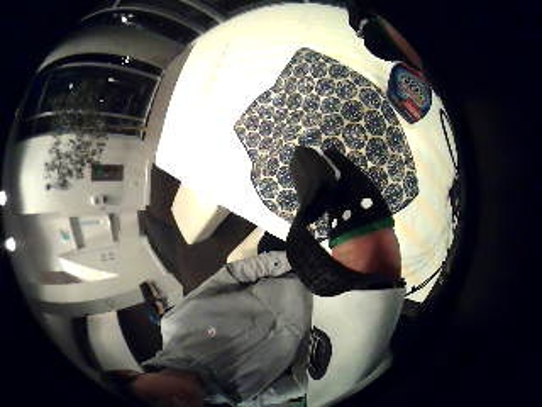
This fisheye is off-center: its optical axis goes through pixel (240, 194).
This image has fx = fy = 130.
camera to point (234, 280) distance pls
It's roughly 45.2 cm from the lens.
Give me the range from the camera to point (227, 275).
46.5 cm from the camera.
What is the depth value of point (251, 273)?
Looks like 46.5 cm.
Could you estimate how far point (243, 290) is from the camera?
That's 40.3 cm.
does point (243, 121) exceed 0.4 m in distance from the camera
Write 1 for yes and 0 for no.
0
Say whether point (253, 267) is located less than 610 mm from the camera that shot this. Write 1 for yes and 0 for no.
1
